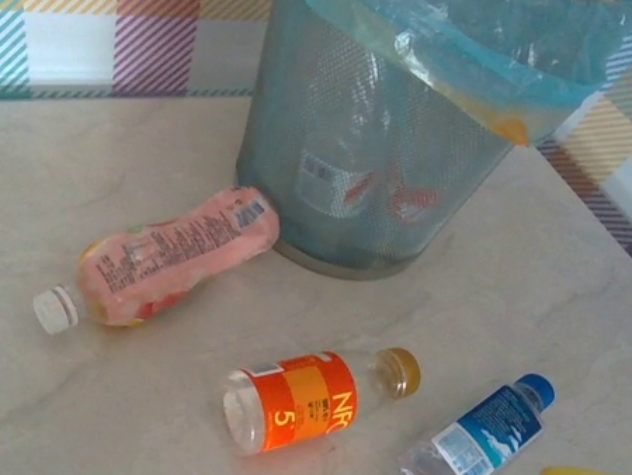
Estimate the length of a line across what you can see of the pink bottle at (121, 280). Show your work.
Actual size ≈ 20.7 cm
Opposite edges: (41, 321), (270, 206)
Apparent size = √((270 - 41)² + (321 - 206)²) = 256 px
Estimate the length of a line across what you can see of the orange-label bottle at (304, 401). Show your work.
Actual size ≈ 5.4 cm
Opposite edges: (294, 358), (313, 436)
Apparent size = √((313 - 294)² + (436 - 358)²) = 80 px
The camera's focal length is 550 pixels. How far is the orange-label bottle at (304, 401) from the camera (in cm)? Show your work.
Distance = focal length · actual size / apparent size = 550 · 5.4 / 80 = 37.1 cm
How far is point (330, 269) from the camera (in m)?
0.52
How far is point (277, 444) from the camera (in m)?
0.37
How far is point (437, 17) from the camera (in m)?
0.29
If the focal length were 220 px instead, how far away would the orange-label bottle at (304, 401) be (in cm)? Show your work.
Distance = focal length · actual size / apparent size = 220 · 5.4 / 80 = 14.8 cm
